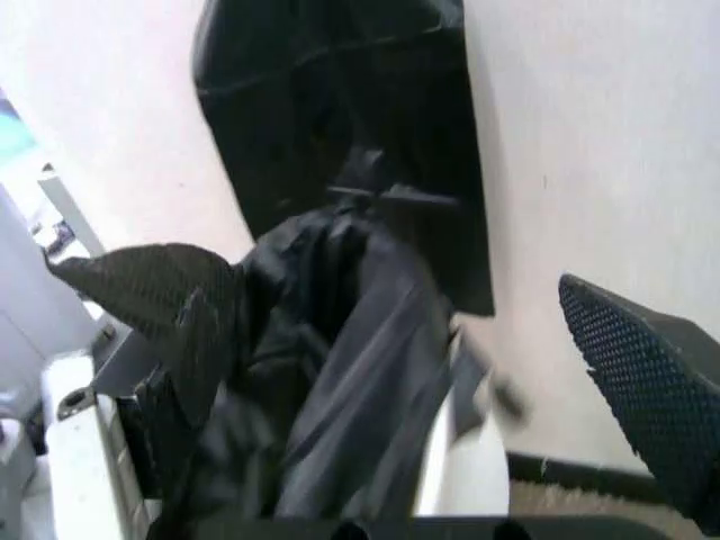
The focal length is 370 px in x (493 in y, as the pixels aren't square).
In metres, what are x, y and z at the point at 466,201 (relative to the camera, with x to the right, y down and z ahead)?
(0.103, -0.049, 0.343)

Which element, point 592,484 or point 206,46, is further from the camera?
point 592,484

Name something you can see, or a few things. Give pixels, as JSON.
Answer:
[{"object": "bag", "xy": [338, 339]}]

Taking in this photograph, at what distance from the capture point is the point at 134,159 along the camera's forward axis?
55.7cm

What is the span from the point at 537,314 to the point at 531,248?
3.09 inches

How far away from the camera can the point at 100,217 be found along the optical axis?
26.19 inches

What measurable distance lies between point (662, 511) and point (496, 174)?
495mm

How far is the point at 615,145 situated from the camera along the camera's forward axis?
33.5 centimetres

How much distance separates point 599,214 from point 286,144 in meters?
0.334

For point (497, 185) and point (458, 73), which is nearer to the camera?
point (458, 73)

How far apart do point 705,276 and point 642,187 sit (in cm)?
10.5

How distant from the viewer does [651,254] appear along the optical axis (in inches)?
14.66

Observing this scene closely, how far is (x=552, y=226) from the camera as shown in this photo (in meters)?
0.394

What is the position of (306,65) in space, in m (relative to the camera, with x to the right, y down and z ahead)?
(-0.049, -0.149, 0.353)

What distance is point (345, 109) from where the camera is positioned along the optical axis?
1.198ft

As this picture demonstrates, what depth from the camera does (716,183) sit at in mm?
323

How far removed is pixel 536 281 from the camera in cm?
43.5
